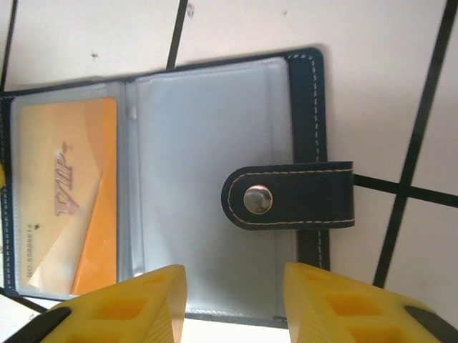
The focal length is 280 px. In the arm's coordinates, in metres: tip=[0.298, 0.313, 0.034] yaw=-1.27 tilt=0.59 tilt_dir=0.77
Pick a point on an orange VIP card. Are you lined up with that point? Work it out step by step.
Orange VIP card: pixel (64, 150)
Spot straight below the gripper: (245, 267)
Gap right in the picture: about -0.082 m
Gap up in the picture: about 0.049 m
Picture right, in the arm's axes = (cos(yaw), sin(yaw)) = (cos(-1.27), sin(-1.27)) = (0.296, -0.955)
Picture up, in the arm's axes = (-sin(yaw), cos(yaw)) = (0.955, 0.296)
Move = gap right * picture right + gap up * picture up = -0.082 * (0.296, -0.955) + 0.049 * (0.955, 0.296) = (0.023, 0.093) m
New position = tip + move = (0.298, 0.313) + (0.023, 0.093) = (0.321, 0.406) m
Length of the move = sqrt(0.023^2 + 0.093^2) = 0.096 m
Lined up (within 0.02 m)? 0.096 >= 0.02, so no
